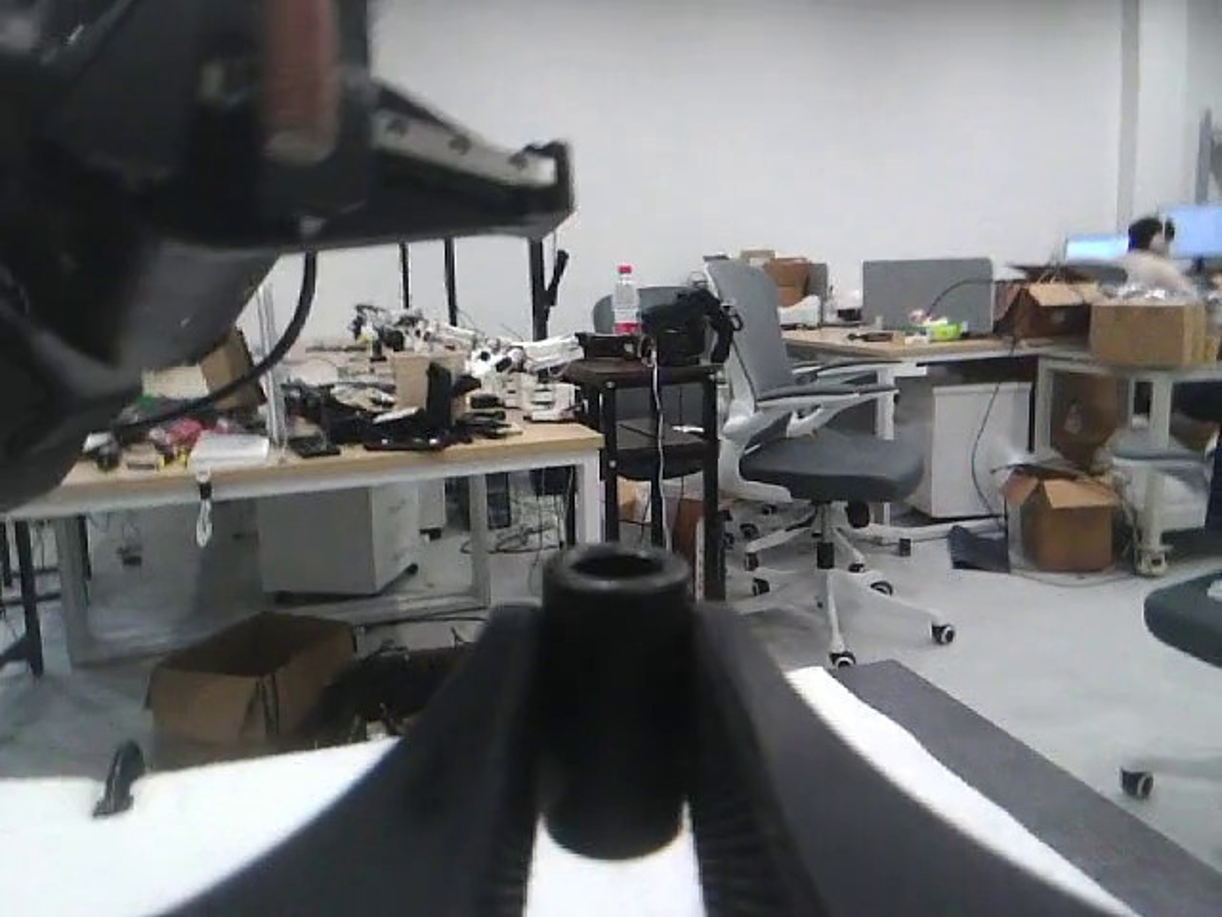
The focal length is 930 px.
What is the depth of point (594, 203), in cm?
450.3
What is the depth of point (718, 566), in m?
2.411
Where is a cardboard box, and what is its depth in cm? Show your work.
Location: (1148, 333)
Edge pixels: (1154, 300), (1154, 365)
Apparent span = 365 − 300 = 65 px
Actual span ≈ 20.7 cm
Distance from the camera = focal length × actual span / apparent span = 930 × 20.7 / 65 = 296.2 cm
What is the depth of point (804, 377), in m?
3.030
